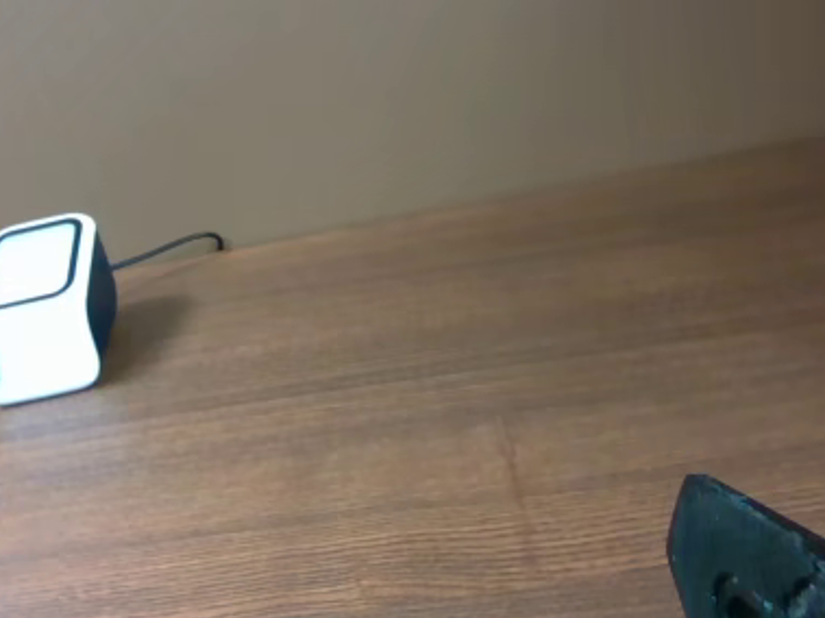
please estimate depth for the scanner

About 46.1 cm.

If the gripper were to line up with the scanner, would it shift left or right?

Left.

